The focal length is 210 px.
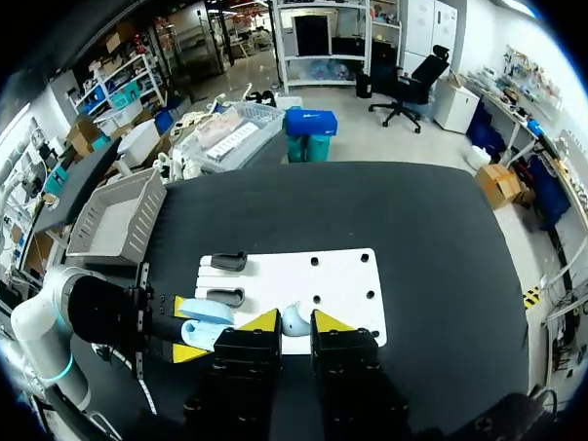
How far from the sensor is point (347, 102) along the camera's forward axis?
230.8cm

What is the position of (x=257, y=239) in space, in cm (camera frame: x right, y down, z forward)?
(-6.4, 3.4, 36.1)

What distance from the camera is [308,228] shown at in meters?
0.365

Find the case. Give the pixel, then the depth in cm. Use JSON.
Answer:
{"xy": [207, 324], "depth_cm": 14.0}

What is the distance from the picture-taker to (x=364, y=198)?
0.392 metres

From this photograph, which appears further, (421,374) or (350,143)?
(350,143)

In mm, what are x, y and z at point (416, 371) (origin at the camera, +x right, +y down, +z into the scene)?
(186, 224, 204)

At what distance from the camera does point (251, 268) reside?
32.3cm

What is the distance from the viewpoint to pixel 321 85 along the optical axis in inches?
108.33

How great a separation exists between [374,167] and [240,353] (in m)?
0.462

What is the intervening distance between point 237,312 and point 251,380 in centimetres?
25.0

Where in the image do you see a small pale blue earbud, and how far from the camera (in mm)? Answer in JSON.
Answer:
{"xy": [293, 318], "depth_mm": 111}

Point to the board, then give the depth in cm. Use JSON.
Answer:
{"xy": [347, 282], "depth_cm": 29.4}

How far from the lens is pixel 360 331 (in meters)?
0.084

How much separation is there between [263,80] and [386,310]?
13.236 feet

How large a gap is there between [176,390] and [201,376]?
0.067m

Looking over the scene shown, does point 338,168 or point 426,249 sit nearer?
point 426,249

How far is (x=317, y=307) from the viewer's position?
0.910ft

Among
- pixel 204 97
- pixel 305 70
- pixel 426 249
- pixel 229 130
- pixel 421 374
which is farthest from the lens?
pixel 204 97

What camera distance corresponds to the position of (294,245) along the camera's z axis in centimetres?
34.8
